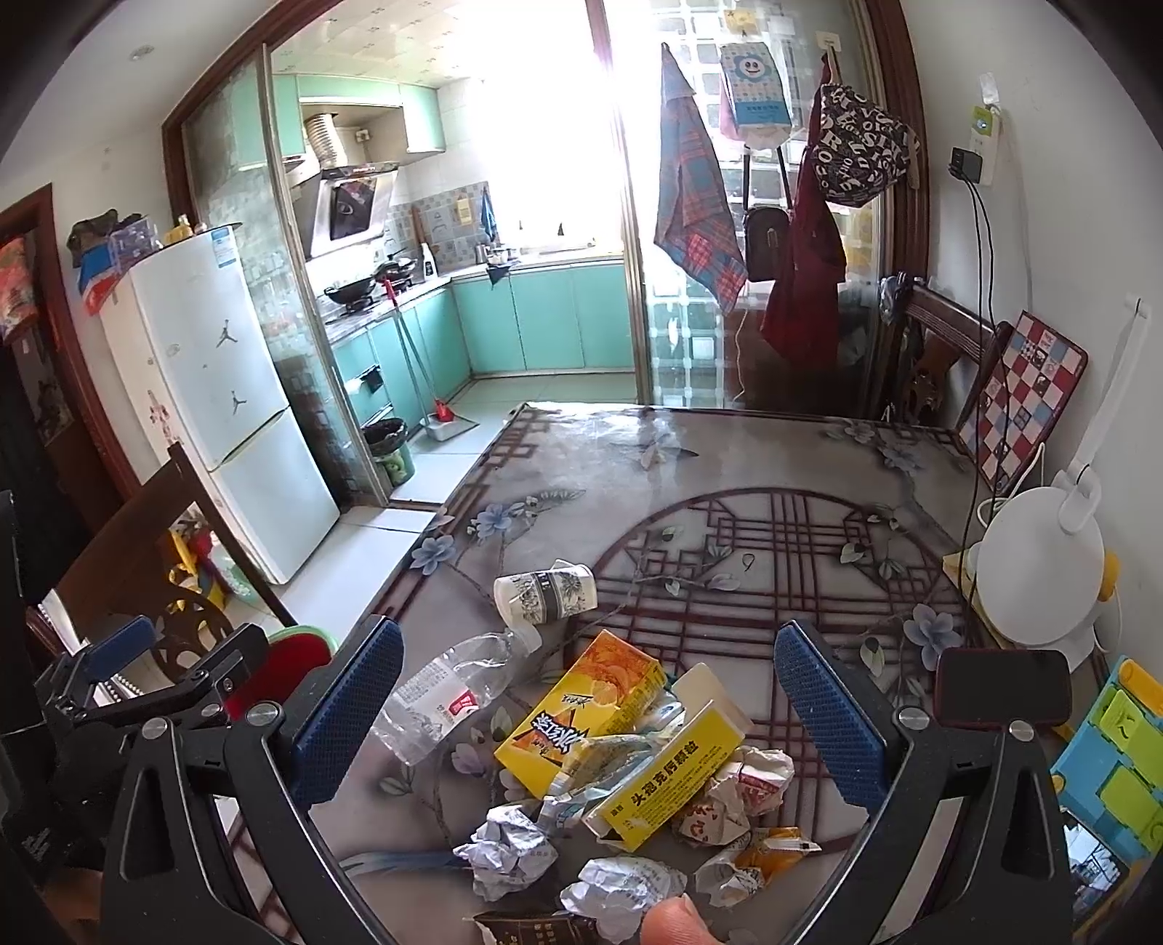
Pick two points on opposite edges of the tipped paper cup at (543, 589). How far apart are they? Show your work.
Actual size ≈ 5.2 cm
Edges: (538, 571), (553, 622)
Apparent size = √((553 − 538)² + (622 − 571)²) = 53 px
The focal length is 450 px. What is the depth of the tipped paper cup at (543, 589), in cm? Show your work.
Depth = focal length × actual size / apparent size = 450 × 5.2 / 53 = 44.2 cm
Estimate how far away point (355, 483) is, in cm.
196.7
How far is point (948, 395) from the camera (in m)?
0.68
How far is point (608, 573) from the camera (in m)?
0.48
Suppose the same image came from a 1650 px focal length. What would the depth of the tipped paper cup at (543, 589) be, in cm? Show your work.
Depth = focal length × actual size / apparent size = 1650 × 5.2 / 53 = 161.9 cm
